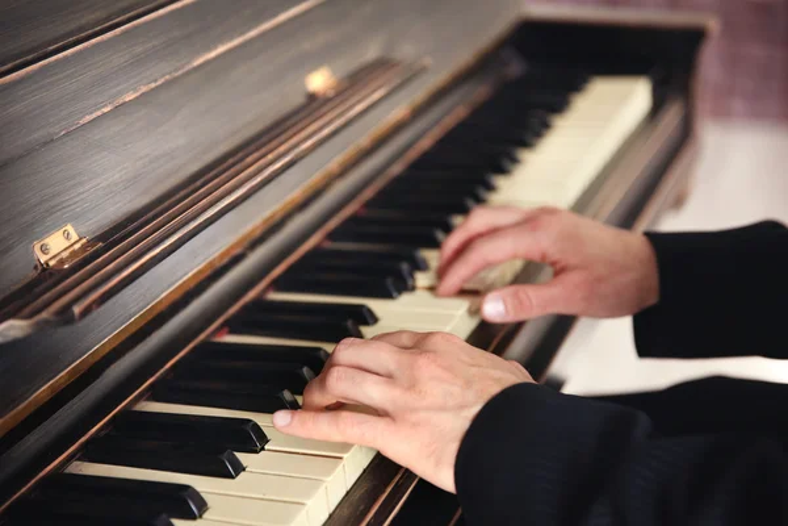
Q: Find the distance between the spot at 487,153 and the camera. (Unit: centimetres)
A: Its depth is about 115.4 cm.
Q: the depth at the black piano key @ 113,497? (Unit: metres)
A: It's 0.732 m away.
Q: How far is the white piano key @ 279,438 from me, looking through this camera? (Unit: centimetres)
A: The white piano key @ 279,438 sits about 77.4 cm away.
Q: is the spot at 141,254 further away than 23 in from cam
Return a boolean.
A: true
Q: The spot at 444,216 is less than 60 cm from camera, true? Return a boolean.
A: false
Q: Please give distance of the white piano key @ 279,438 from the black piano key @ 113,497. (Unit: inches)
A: Estimated: 3.6 in.
